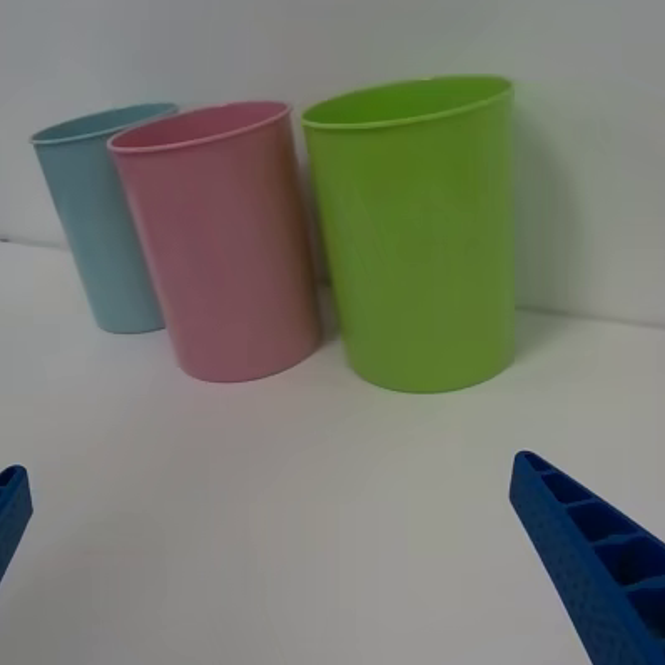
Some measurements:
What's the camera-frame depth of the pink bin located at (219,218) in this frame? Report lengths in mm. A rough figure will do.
517
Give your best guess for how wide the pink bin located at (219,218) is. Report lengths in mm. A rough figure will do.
136
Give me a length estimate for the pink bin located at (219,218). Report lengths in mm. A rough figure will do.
265
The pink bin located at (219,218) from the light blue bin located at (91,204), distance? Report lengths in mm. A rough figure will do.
193
